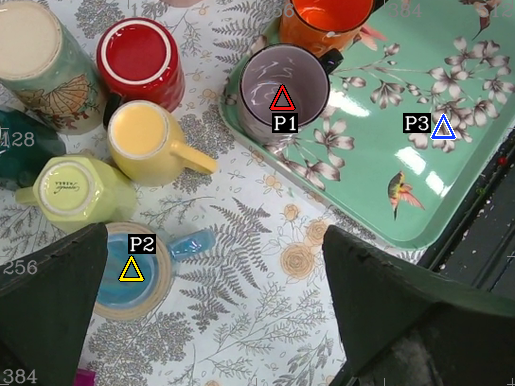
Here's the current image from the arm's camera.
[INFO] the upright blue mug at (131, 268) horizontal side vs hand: left
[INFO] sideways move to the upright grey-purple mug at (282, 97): 78 millimetres to the right
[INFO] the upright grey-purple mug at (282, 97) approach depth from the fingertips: 284 millimetres
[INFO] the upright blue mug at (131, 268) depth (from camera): 313 millimetres
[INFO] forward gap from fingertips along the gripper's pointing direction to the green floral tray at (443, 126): 270 millimetres
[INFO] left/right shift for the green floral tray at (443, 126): 280 millimetres to the right
